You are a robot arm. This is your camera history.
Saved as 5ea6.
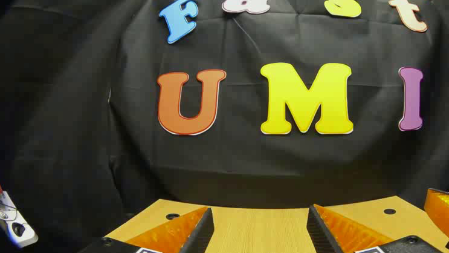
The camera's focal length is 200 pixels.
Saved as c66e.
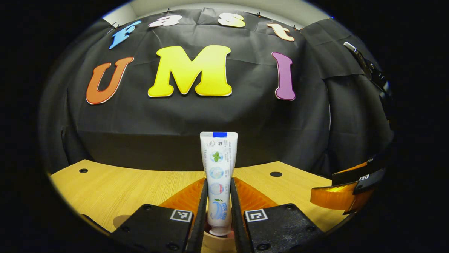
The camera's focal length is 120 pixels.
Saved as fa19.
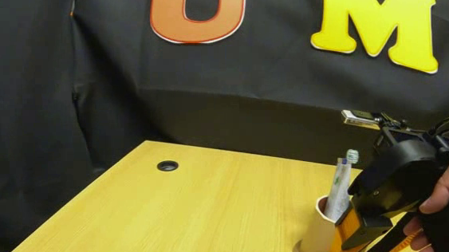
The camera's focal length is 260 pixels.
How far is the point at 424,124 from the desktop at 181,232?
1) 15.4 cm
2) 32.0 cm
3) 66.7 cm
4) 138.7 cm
3) 66.7 cm
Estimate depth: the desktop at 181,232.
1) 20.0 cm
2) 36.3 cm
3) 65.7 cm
2) 36.3 cm
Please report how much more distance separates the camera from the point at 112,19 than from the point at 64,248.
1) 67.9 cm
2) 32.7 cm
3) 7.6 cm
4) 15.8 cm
2) 32.7 cm
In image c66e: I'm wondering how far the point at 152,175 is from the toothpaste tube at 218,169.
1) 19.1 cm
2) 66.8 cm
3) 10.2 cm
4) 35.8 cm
4) 35.8 cm
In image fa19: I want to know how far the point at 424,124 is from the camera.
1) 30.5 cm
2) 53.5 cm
2) 53.5 cm
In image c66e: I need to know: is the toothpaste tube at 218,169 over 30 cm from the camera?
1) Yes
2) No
2) No
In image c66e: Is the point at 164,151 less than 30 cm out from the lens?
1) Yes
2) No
2) No
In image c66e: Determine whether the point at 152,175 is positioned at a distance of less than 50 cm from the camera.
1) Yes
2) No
1) Yes
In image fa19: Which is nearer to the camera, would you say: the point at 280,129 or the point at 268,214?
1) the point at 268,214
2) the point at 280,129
1) the point at 268,214
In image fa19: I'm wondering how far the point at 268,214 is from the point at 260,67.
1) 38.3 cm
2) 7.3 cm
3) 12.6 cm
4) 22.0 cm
1) 38.3 cm
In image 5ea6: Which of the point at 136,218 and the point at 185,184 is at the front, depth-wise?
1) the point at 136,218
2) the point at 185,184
1) the point at 136,218
